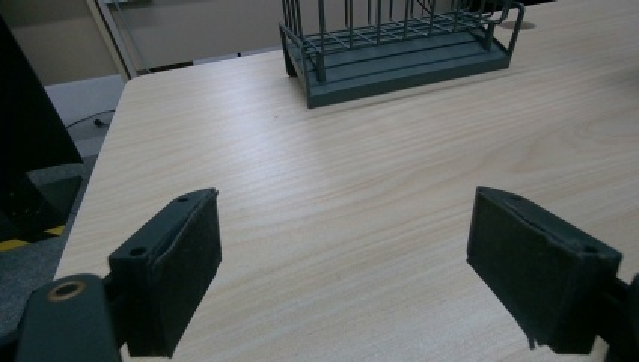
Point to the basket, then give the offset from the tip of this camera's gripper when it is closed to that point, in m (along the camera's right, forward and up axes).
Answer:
(400, 46), offset (0.078, 0.240, 0.154)

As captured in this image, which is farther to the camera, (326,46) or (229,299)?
(326,46)

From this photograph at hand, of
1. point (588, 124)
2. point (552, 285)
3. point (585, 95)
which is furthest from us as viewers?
point (585, 95)

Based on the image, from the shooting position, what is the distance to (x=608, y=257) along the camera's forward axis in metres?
0.060

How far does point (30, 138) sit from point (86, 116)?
0.957 metres

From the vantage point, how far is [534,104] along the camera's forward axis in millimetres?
292

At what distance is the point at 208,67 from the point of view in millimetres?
444

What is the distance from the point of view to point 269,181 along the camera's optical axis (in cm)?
23.4

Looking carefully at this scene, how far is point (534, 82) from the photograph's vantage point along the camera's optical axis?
12.93 inches

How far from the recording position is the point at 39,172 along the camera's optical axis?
57.88 inches

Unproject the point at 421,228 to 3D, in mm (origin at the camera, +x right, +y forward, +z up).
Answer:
(59, 188, -27)

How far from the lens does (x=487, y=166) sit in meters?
0.228

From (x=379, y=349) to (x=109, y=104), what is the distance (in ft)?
7.515

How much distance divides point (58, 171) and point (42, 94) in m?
0.571

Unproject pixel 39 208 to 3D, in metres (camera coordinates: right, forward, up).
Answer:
(-1.036, 1.202, -0.102)

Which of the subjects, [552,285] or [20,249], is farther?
[20,249]

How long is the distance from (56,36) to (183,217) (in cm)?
165.7

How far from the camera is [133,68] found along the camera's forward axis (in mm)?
1425
